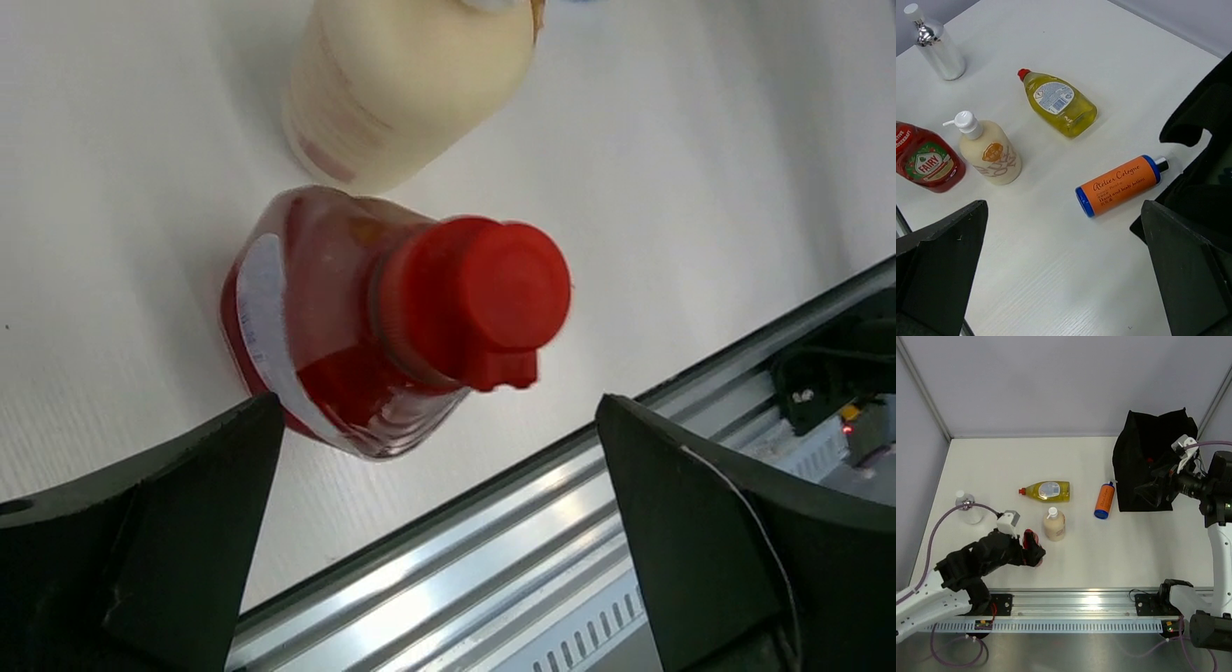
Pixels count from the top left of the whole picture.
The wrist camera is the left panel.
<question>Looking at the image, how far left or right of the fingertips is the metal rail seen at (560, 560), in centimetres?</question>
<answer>right: 7.0 centimetres</answer>
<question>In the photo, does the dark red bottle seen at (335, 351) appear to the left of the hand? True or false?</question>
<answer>true</answer>
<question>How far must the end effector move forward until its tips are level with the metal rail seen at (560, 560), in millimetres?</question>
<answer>32 millimetres</answer>
